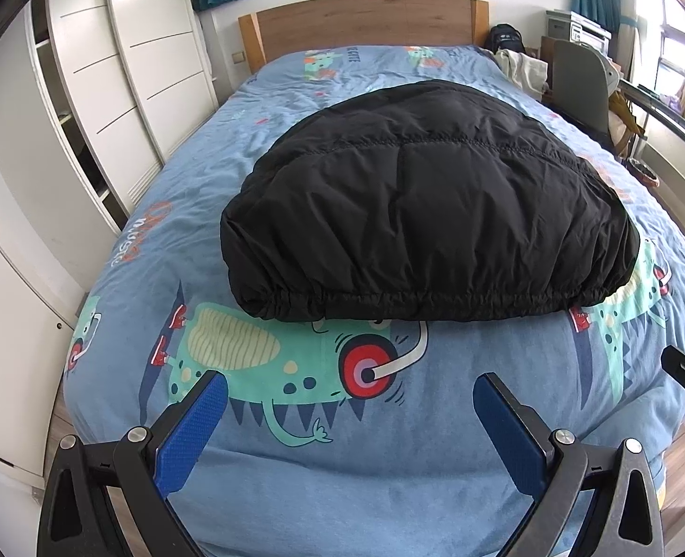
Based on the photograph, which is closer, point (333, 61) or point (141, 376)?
point (141, 376)

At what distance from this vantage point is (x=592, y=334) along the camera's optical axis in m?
0.253

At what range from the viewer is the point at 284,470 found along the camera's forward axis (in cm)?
24.6

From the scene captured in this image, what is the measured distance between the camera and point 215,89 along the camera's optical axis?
1644 mm

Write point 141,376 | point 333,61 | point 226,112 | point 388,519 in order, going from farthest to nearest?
point 333,61
point 226,112
point 141,376
point 388,519

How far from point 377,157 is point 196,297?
12.13 inches

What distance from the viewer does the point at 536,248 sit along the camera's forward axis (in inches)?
8.66

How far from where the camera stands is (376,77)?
3.472 feet

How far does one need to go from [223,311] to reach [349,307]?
7.22 inches

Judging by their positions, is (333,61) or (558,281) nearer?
(558,281)

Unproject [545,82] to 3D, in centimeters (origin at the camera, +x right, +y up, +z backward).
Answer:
(121.7, 120.3, -109.6)

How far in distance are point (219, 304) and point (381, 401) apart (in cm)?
24.4

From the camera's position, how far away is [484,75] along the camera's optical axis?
3.522ft

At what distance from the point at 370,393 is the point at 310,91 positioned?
3.847ft

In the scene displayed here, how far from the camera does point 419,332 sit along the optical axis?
29.9cm

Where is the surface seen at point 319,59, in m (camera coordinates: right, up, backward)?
(-0.136, 1.211, -1.250)

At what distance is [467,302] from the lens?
256 mm
